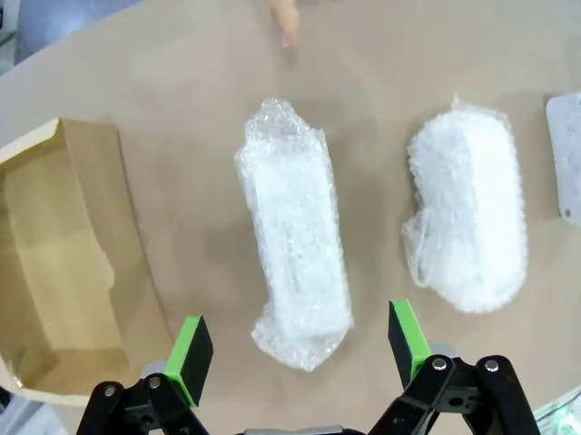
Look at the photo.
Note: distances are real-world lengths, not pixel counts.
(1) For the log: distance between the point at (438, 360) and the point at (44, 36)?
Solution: 1818 millimeters
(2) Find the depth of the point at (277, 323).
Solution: 225 millimeters
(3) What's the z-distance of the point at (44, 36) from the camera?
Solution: 1050 millimeters
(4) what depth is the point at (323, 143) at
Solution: 208 millimeters
